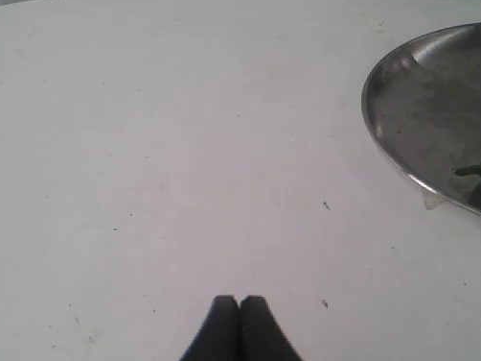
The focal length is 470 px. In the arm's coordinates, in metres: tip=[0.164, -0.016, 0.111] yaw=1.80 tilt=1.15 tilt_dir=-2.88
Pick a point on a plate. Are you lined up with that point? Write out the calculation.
Plate: pixel (407, 102)
Where the gripper would land if it went straight down: below the picture
Gap right in the picture ≈ 0.125 m
Gap up in the picture ≈ 0.255 m
Picture right, in the arm's axes = (cos(yaw), sin(yaw)) = (cos(1.80), sin(1.80)) = (-0.227, 0.974)
Picture up, in the arm's axes = (-sin(yaw), cos(yaw)) = (-0.974, -0.227)
Move = gap right · picture right + gap up · picture up = 0.125 · (-0.227, 0.974) + 0.255 · (-0.974, -0.227) = (-0.277, 0.064) m
Goal = tip + move = (0.164, -0.016) + (-0.277, 0.064) = (-0.113, 0.048) m
Length of the move = √((-0.277)² + 0.064²) = 0.284 m
Lined up (within 0.02 m)? 0.284 ≥ 0.02, so no
